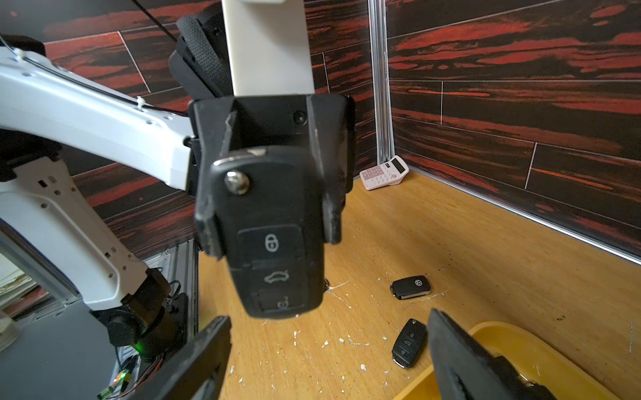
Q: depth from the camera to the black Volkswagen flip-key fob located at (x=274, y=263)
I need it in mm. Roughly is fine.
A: 76 mm.
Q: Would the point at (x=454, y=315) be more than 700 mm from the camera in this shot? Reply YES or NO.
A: NO.
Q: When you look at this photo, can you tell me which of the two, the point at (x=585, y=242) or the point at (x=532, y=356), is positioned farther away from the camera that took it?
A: The point at (x=585, y=242).
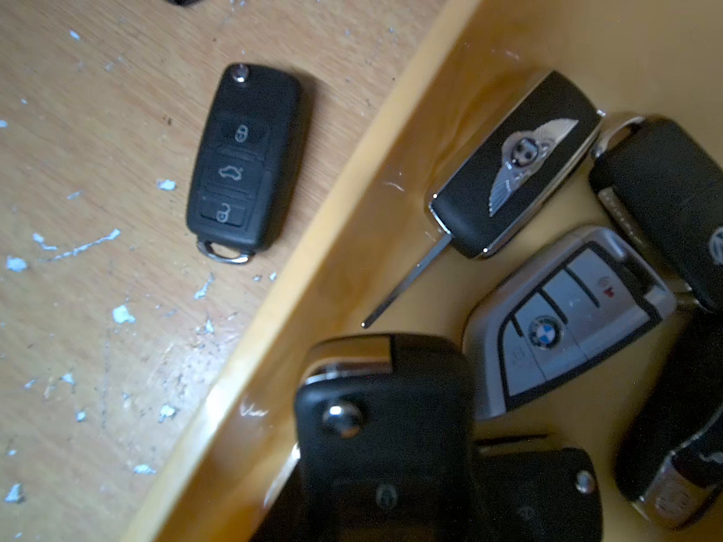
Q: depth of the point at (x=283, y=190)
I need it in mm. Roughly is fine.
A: 116 mm.
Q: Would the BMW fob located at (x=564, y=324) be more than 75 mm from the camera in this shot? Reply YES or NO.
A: YES.
